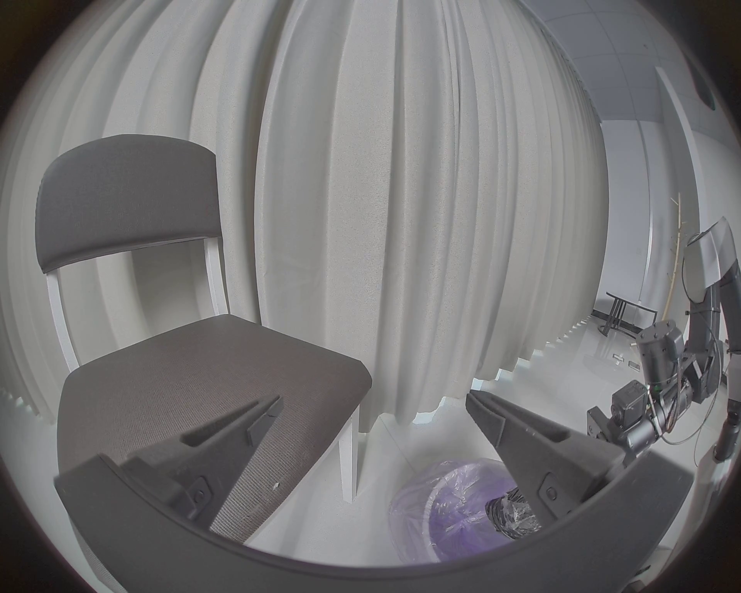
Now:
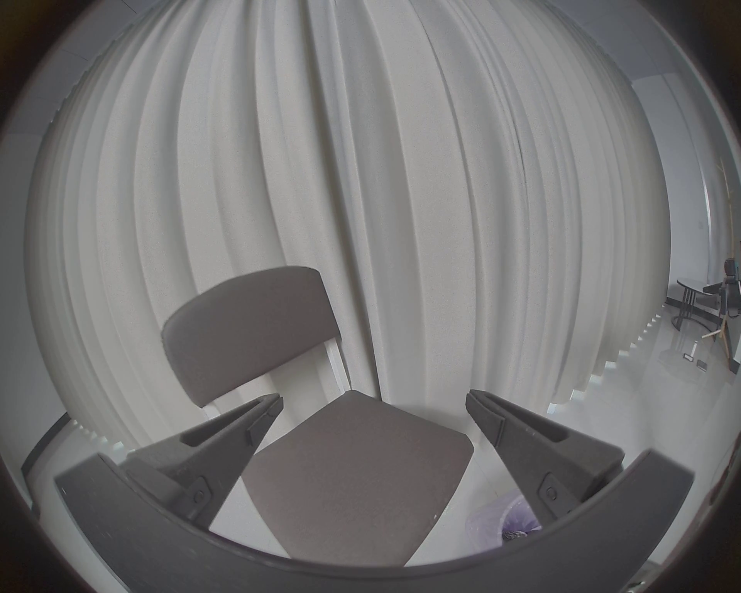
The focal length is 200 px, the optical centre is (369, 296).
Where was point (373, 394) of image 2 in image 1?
[252, 319]
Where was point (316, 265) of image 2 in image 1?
[213, 151]
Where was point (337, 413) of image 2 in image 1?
[197, 334]
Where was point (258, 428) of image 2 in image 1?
on the gripper
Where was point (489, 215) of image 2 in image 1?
[414, 136]
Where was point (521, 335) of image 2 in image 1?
[441, 270]
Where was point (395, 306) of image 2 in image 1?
[289, 196]
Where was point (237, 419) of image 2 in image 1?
on the gripper
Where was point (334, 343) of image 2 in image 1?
[214, 248]
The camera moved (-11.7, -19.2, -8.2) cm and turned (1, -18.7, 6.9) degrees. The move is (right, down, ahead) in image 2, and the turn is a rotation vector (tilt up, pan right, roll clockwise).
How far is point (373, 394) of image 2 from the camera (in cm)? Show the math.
Match in image 1: (252, 319)
Lens distortion: too large to triangulate
Estimated depth ≈ 52.5 cm
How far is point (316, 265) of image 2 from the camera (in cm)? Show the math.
Match in image 1: (213, 151)
Lens distortion: too large to triangulate
Estimated depth ≈ 46.2 cm
